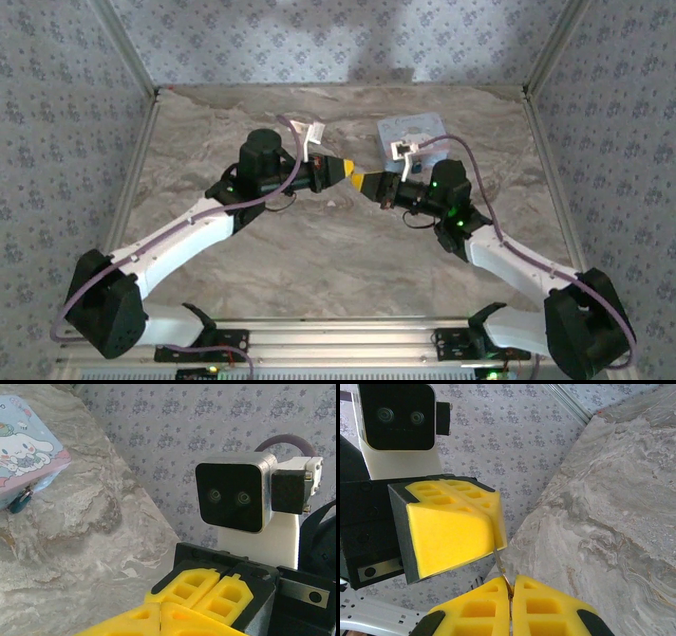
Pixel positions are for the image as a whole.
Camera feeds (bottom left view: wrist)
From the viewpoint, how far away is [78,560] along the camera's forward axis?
16.12 inches

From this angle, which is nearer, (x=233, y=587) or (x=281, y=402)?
(x=233, y=587)

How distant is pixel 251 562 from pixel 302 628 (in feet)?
0.141

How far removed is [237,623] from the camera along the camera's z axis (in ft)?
0.360

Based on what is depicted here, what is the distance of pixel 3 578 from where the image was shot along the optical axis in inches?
12.23

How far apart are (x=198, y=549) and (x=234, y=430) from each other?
1.727 feet

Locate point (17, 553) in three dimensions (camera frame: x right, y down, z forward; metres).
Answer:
(-0.203, 0.058, 0.341)

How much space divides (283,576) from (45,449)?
0.358 m

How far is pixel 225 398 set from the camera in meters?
0.624

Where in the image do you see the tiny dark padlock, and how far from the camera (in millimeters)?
[20,500], 355 millimeters

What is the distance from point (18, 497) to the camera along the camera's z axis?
35.4 cm

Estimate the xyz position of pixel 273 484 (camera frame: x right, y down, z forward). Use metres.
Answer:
(0.057, -0.013, 0.144)

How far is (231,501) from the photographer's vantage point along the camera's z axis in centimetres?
15.3

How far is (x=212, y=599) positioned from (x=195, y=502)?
23.61 inches

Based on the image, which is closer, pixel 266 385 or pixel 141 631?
pixel 141 631

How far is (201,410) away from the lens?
65.0cm

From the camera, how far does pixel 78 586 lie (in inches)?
15.15

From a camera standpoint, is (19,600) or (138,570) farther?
(138,570)
